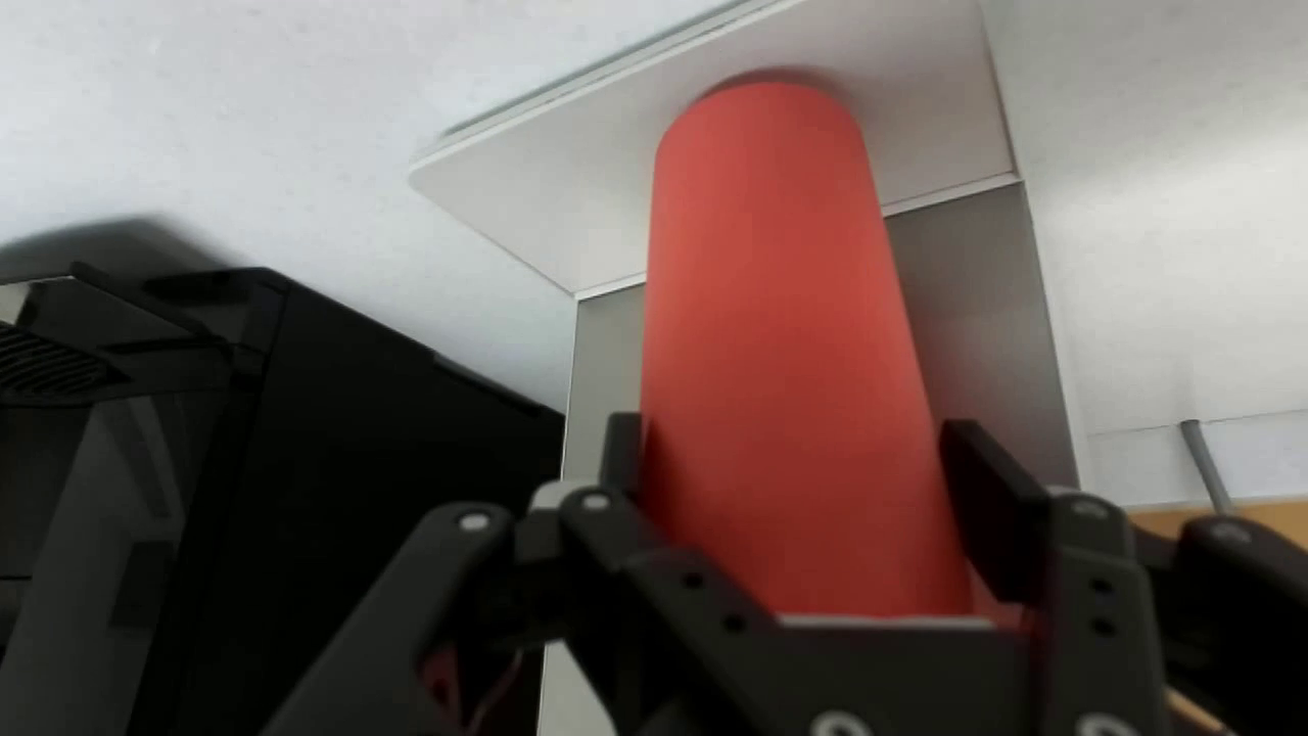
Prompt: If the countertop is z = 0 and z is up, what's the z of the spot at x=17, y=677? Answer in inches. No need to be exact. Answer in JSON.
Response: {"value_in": 7}

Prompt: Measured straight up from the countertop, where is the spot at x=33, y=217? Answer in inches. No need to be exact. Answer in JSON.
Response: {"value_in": 0}

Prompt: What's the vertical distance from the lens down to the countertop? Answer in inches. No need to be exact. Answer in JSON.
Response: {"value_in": 7}

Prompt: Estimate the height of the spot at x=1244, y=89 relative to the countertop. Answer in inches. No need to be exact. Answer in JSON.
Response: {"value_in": 0}

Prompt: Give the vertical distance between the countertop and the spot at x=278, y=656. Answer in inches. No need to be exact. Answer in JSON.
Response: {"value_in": 7}

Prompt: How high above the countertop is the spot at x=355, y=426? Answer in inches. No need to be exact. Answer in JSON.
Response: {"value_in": 2}

